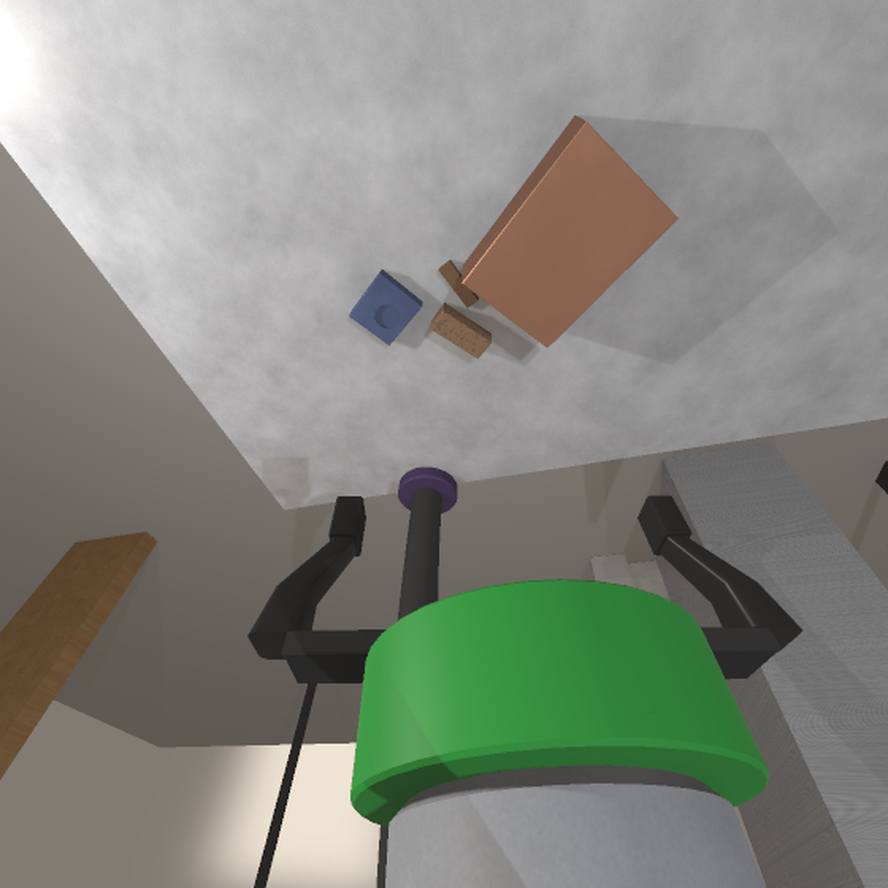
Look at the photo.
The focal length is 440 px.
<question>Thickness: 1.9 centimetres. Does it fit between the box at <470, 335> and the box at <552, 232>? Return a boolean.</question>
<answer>true</answer>
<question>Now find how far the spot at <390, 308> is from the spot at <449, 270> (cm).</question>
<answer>7.5 centimetres</answer>
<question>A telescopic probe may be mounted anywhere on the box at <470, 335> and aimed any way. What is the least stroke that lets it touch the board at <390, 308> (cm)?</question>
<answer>1.9 centimetres</answer>
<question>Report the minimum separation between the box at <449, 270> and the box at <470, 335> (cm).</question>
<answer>1.1 centimetres</answer>
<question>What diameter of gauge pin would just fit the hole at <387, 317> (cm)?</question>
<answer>2.7 centimetres</answer>
